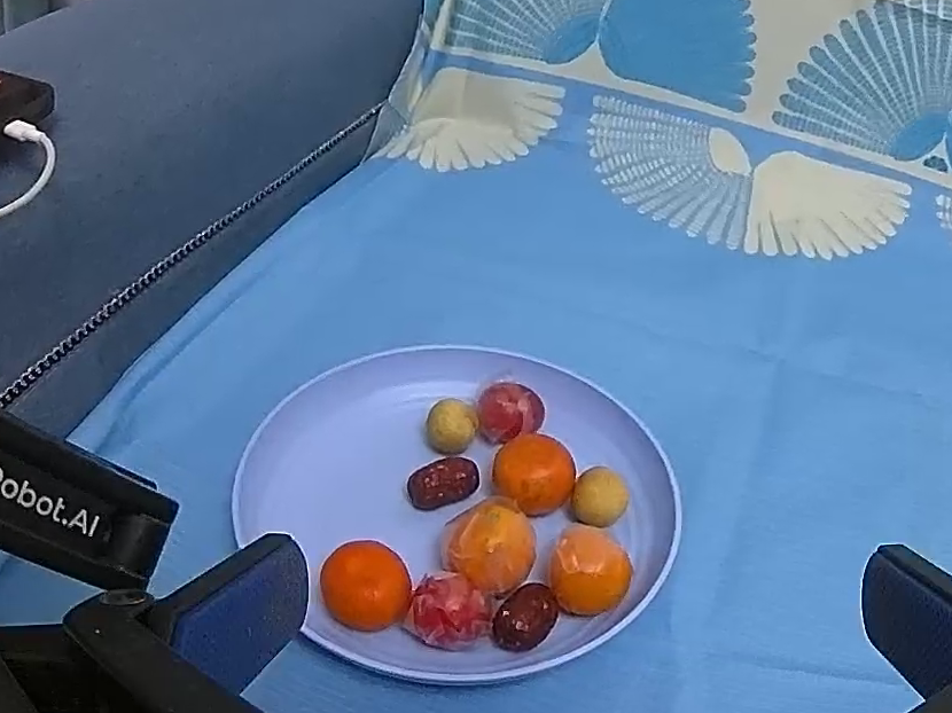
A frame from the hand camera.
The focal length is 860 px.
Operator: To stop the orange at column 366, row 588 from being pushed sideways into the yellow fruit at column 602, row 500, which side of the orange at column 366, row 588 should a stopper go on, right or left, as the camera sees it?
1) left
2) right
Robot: 2
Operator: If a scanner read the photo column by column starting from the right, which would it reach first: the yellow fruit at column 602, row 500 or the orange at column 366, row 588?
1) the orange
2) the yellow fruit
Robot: 2
